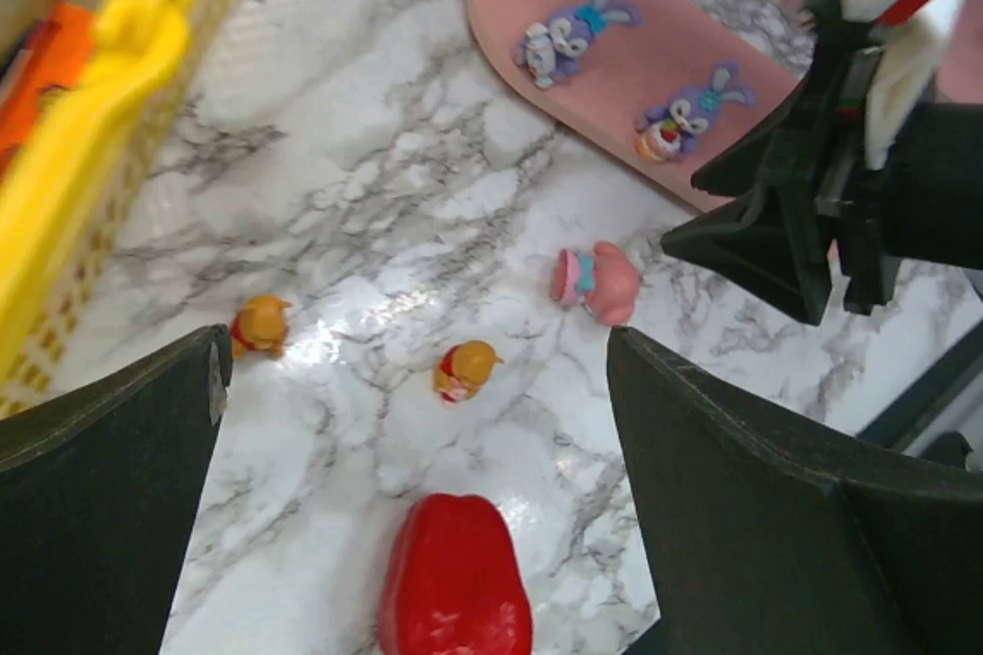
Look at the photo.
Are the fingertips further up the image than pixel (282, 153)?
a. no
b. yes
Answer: a
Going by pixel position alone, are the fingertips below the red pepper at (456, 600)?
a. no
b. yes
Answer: a
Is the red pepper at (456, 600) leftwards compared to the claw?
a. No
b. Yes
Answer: a
